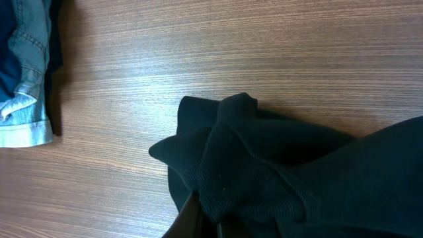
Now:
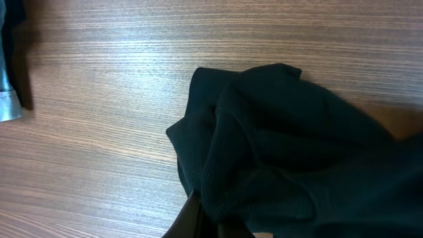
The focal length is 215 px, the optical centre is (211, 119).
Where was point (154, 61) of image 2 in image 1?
[158, 91]
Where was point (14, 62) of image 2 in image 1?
[50, 98]
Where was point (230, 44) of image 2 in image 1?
[218, 75]
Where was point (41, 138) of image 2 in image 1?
[65, 160]
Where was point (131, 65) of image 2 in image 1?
[140, 95]
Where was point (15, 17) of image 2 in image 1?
[55, 64]
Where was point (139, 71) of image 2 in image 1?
[146, 100]
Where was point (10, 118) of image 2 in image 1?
[43, 142]
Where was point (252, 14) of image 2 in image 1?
[233, 51]
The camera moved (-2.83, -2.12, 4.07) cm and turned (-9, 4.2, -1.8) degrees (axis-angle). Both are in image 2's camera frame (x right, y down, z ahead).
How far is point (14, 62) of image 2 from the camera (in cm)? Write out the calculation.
Same point in image 1: (50, 98)
Lens distortion: small
Without the rotation = (50, 98) rotated by (9, -4.2, 1.8) degrees = (20, 55)
Disparity in y = 55 - 62 = -7 px, too small to triangulate
Depth ≈ 27.5 cm
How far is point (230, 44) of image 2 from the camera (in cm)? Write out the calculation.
Same point in image 1: (218, 75)
Lens distortion: small
Without the rotation = (218, 75) rotated by (9, -4.2, 1.8) degrees = (204, 38)
Disparity in x = 204 - 230 = -26 px
Pixels from centre = 204 - 211 = -7 px
Depth = (focal length · move right - pixels from centre · move ahead) / disparity = (215 · (-2.83) - (-7) · 4.07) / (-26) = (-608.45 - (-28.49)) / (-26) = -579.96 / (-26) = 22.3 cm
